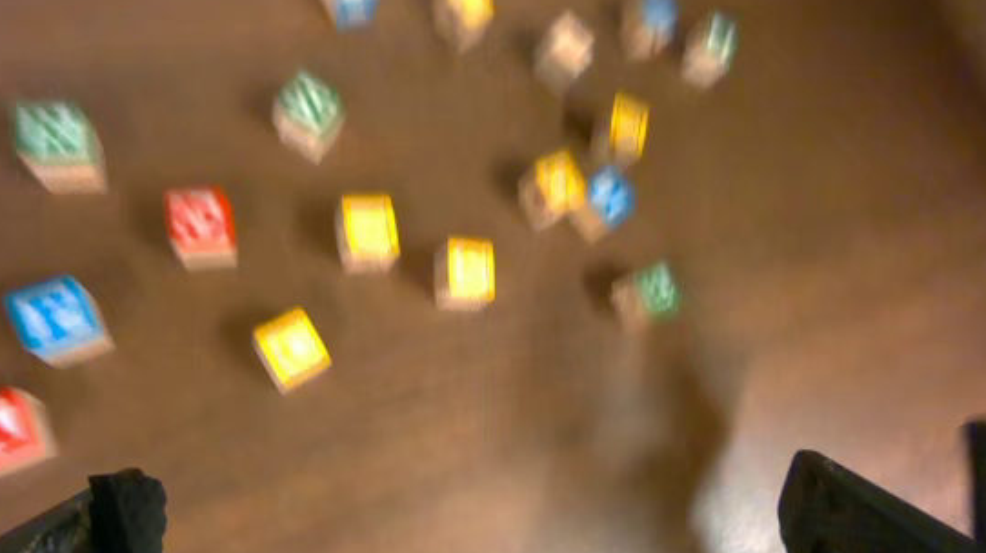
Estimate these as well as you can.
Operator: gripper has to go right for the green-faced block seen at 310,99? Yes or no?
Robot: No
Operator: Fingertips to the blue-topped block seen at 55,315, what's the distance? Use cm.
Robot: 28.1 centimetres
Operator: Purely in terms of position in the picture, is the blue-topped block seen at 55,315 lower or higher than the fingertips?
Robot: Higher
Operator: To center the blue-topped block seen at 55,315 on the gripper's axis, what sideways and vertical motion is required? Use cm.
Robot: Left 19.9 centimetres / down 6.8 centimetres
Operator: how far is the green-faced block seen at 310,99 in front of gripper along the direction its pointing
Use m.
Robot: 0.318 metres
